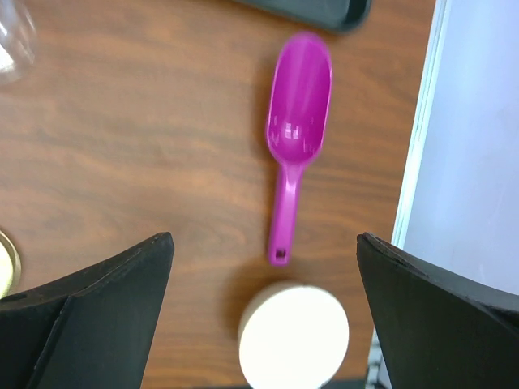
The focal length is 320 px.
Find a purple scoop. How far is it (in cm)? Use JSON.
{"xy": [302, 88], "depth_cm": 32.5}
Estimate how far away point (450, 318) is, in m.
0.07
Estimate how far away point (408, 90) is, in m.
0.40
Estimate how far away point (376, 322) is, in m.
0.12
